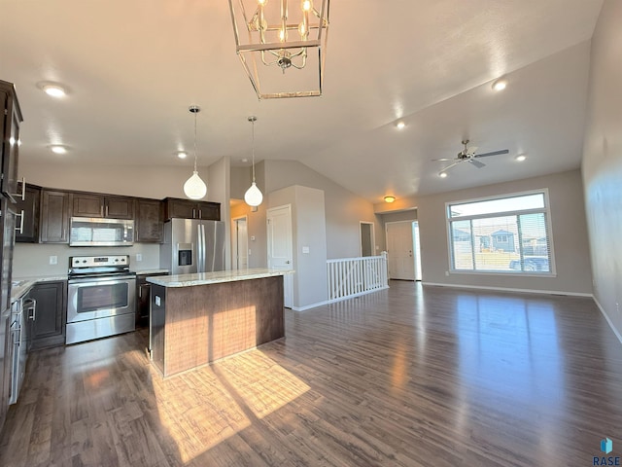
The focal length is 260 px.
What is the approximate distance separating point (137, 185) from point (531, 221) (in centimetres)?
860

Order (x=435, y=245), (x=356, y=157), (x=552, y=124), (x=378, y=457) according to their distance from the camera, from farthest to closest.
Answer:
(x=435, y=245), (x=356, y=157), (x=552, y=124), (x=378, y=457)

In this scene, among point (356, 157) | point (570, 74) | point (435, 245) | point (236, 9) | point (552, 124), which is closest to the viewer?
point (236, 9)

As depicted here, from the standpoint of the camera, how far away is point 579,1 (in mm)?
2270

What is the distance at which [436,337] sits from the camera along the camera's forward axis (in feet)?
11.4

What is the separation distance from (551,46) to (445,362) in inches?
139

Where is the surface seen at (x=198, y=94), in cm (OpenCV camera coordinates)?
(-123, -151, 288)

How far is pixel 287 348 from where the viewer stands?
10.5 feet

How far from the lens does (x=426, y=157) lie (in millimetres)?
5723

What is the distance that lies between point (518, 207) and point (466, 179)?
1391 mm

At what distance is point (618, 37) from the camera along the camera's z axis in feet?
6.87

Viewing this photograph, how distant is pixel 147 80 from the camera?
8.29ft

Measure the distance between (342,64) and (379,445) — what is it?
10.6 feet

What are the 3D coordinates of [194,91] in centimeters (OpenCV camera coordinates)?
(-124, -152, 282)

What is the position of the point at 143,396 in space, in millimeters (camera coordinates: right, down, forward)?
(-1415, 1374, 2223)

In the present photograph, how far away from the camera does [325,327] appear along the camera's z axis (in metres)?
4.02

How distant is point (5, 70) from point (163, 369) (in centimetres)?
291

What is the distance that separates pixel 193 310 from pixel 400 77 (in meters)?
3.49

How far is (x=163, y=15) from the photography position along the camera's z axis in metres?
1.90

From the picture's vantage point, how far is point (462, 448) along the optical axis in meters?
1.58

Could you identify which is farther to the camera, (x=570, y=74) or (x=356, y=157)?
(x=356, y=157)

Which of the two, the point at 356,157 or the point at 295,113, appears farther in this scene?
the point at 356,157

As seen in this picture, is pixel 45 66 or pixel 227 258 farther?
pixel 227 258
